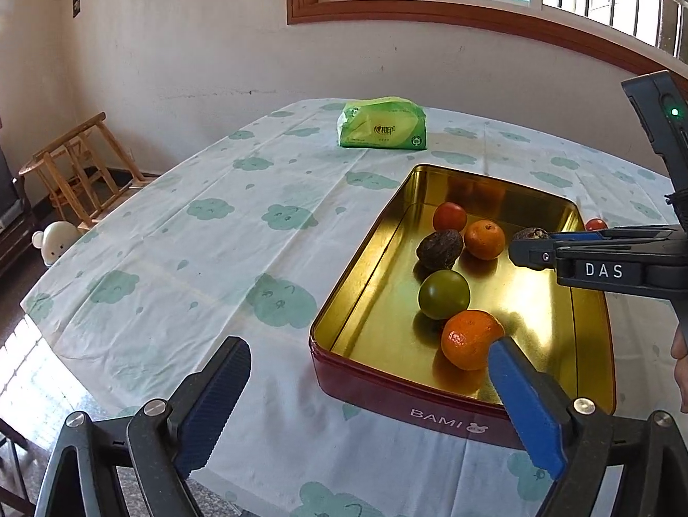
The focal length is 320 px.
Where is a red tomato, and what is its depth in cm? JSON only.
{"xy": [450, 216], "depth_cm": 28.9}
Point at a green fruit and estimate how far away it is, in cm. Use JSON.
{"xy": [445, 291], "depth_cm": 21.0}
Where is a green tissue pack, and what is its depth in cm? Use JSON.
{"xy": [385, 122], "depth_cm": 45.3}
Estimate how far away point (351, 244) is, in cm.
29.4
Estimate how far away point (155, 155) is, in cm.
142.8
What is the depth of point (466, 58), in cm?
74.7
